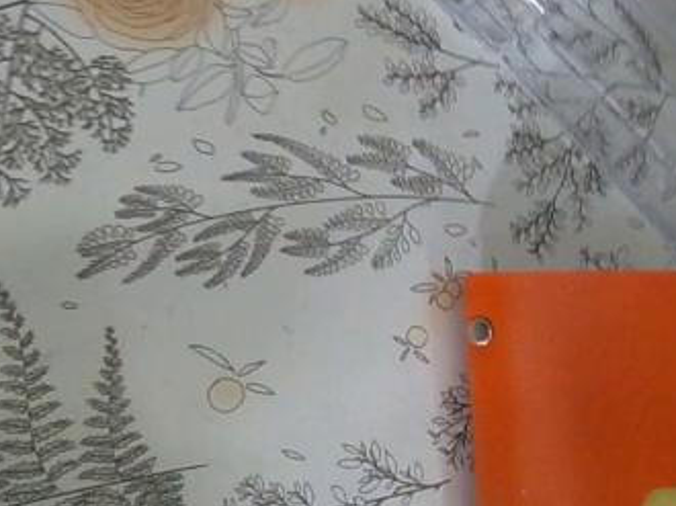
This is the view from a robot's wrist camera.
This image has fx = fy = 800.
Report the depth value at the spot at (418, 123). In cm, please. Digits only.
21.6

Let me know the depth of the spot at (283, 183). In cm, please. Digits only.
19.6

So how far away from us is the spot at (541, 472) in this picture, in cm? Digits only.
19.2

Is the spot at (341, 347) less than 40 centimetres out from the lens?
yes

